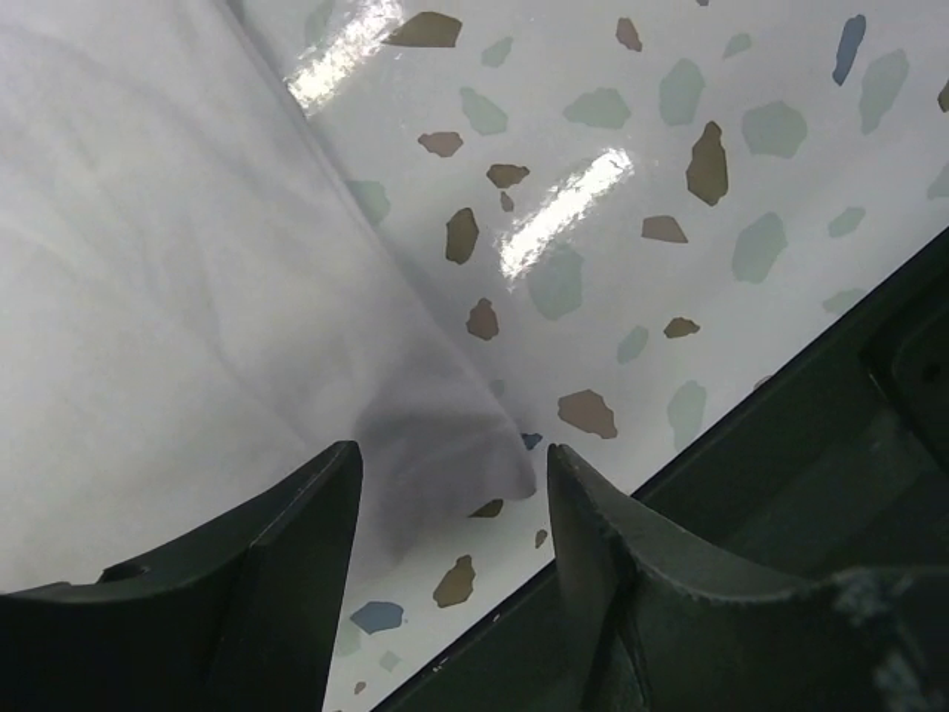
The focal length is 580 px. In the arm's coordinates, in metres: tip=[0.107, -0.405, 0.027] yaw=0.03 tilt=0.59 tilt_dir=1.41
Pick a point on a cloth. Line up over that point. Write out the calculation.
Cloth: at (212, 322)
Spot straight below the gripper: (447, 434)
Offset right in the picture: about -0.058 m
Offset up in the picture: about 0.033 m
Picture right, in the arm's axes = (cos(yaw), sin(yaw)) = (cos(0.03), sin(0.03)) = (1.000, 0.030)
Picture up, in the arm's axes = (-sin(yaw), cos(yaw)) = (-0.030, 1.000)
Move = offset right * picture right + offset up * picture up = -0.058 * (1.000, 0.030) + 0.033 * (-0.030, 1.000) = (-0.059, 0.031) m
Goal = tip + move = (0.107, -0.405) + (-0.059, 0.031) = (0.048, -0.374) m
Distance to move = sqrt((-0.059)^2 + 0.031^2) = 0.067 m
Lined up before moving (within 0.02 m)? 0.067 >= 0.02, so no
